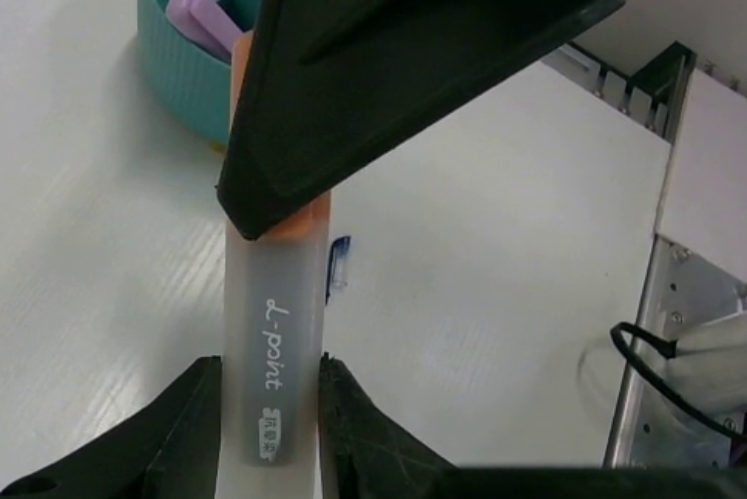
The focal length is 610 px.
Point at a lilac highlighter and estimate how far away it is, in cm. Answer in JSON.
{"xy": [192, 11], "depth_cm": 29.9}
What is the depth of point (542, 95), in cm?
50.5
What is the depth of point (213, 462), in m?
0.129
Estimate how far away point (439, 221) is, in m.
0.437
